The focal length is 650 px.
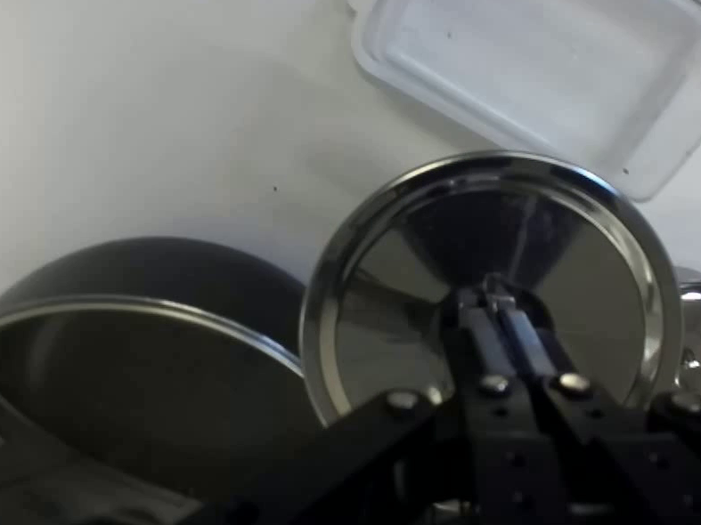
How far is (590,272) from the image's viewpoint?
188mm

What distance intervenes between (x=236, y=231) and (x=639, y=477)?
307mm

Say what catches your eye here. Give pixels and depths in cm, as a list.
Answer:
- silver lid (490, 232): 18.7 cm

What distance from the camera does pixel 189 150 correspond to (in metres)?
0.36

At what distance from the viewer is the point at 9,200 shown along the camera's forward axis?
377mm

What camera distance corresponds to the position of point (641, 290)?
18.7cm

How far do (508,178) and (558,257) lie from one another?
0.03 m

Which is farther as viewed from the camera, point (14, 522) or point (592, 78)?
point (14, 522)

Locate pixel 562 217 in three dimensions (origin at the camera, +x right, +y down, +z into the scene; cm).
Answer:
(6.1, -1.3, 18.6)

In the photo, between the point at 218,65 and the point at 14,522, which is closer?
the point at 218,65

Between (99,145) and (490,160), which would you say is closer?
(490,160)

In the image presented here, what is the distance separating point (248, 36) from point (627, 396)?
0.825ft

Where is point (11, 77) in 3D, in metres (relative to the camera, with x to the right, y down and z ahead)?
(-0.177, -0.096, 0.352)

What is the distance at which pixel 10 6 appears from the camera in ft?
1.11

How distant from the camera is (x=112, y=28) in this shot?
340mm

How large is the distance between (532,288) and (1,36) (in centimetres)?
30.4

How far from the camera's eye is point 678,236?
36.7 centimetres

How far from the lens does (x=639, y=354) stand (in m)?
0.19
